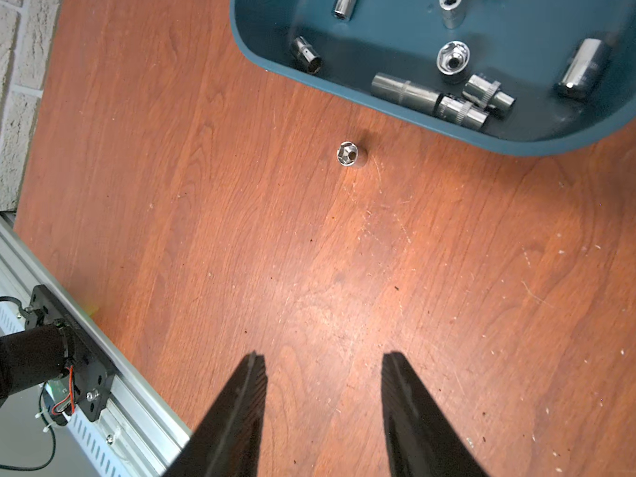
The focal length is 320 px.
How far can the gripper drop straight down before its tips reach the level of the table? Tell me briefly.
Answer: The tips are 14.0 centimetres up.
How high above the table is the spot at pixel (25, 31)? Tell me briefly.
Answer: It's 1.9 centimetres up.
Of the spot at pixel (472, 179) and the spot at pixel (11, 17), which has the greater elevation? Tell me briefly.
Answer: It's the spot at pixel (11, 17).
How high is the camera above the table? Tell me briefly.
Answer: It's 22.8 centimetres up.
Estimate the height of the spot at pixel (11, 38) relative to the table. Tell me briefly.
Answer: Its height is 3.1 centimetres.
